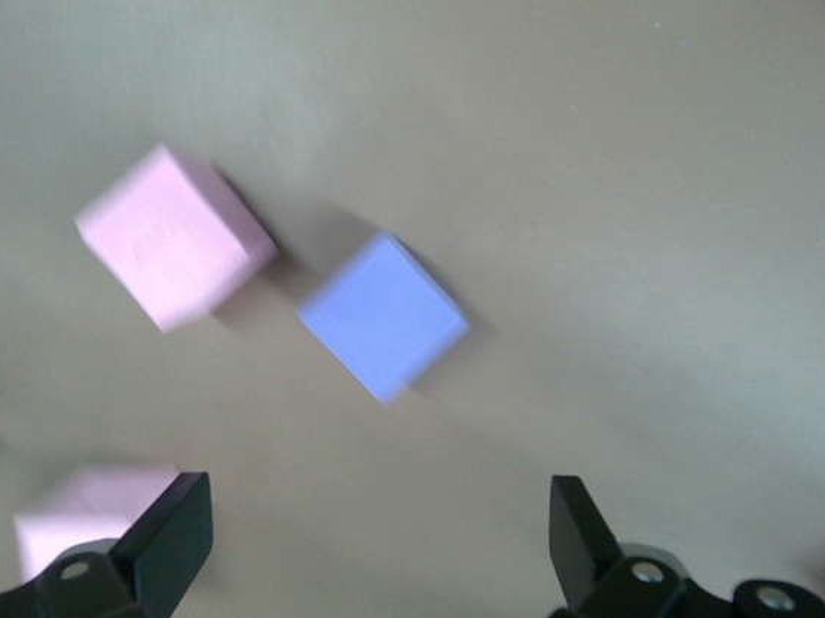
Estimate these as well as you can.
- If a cloth were dragged sideways across the view toward the right, which would be the final one it met, the pink block seen at [171, 231] or the blue block seen at [379, 314]?
- The blue block.
- If each half of the frame held a separate inventory, which half's inventory, right or left, would contain the purple block seen at [95, 505]?
- Left.
- If this photo were rotated 90 degrees counterclockwise, would the blue block seen at [379, 314] be below or above the purple block seen at [95, 505]?
- Above.
- In a Cartesian frame with y pointing up over the image, would subtracting the y of the purple block seen at [95, 505] from the y of the blue block seen at [379, 314] give a negative or positive number?
- Positive.
- Is the pink block seen at [171, 231] in the direction the gripper goes when it moves right in the camera image?
- No.
